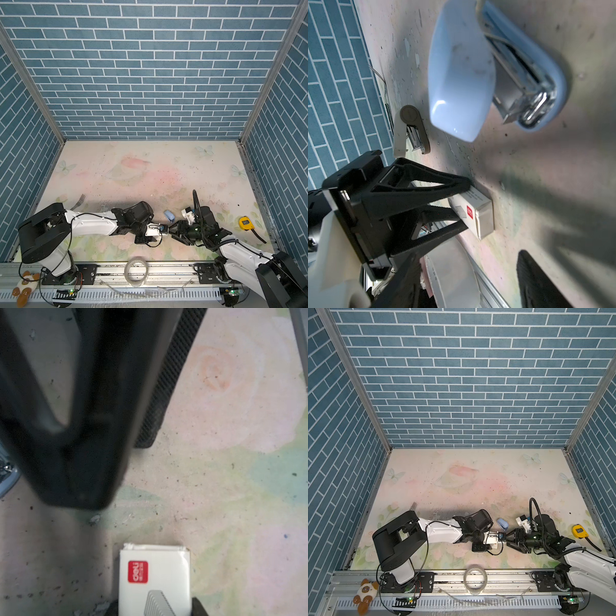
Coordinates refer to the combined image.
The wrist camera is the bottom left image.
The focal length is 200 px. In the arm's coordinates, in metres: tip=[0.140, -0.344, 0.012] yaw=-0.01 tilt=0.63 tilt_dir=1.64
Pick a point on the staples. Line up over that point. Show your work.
Staples: pixel (154, 594)
Where the gripper would land: (151, 609)
Error right in the image: about 0.002 m
Error up in the image: about 0.009 m
Image right, in the arm's axes = (cos(yaw), sin(yaw)) = (cos(-0.01), sin(-0.01)) = (1.000, -0.010)
Image up, in the arm's axes = (-sin(yaw), cos(yaw)) = (0.010, 1.000)
Move = error right * image right + error up * image up = 0.002 * (1.000, -0.010) + 0.009 * (0.010, 1.000) = (0.002, 0.009) m
New position = tip + move = (0.140, -0.344) + (0.002, 0.009) = (0.142, -0.335) m
Distance to move = sqrt(0.002^2 + 0.009^2) = 0.009 m
Lined up to begin with (within 0.02 m)? 0.009 < 0.02, so yes
